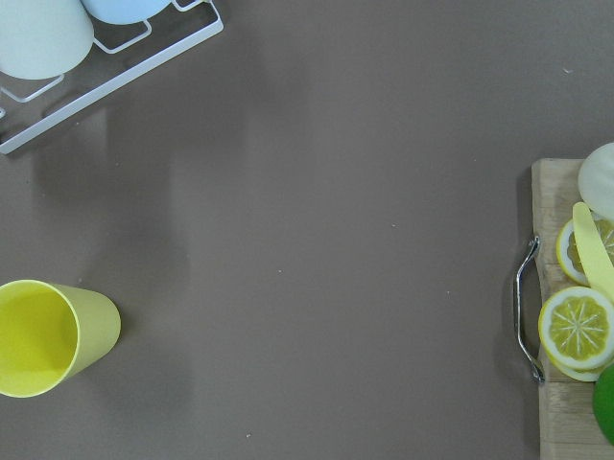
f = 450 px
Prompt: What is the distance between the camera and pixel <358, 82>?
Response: around 38.1 centimeters

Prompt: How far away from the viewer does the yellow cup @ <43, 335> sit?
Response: around 34.4 centimeters

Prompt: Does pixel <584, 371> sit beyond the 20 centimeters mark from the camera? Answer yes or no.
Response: yes

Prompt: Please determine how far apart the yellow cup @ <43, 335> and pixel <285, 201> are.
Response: around 21.6 centimeters

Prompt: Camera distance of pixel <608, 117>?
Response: around 36.9 centimeters

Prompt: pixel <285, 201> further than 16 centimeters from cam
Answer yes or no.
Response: yes

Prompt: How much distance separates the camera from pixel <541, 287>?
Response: around 35.3 centimeters

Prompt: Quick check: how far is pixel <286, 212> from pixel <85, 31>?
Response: around 19.4 centimeters

